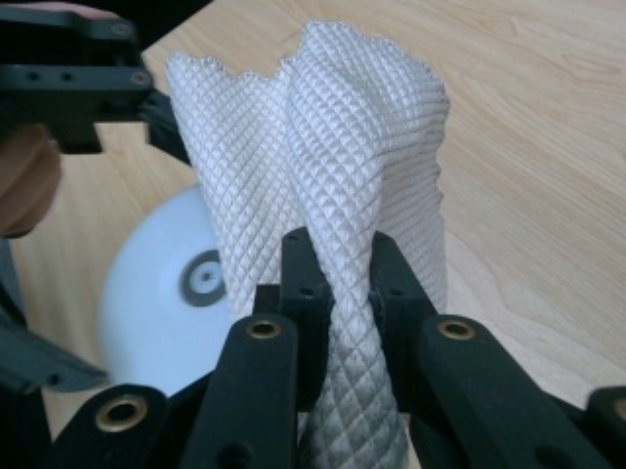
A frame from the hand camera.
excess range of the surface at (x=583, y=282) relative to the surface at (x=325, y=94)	114 mm
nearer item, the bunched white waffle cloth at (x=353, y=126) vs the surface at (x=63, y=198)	the bunched white waffle cloth at (x=353, y=126)
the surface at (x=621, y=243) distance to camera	214 mm
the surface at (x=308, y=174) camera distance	92 mm
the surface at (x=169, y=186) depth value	341 mm
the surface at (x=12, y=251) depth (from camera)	362 mm
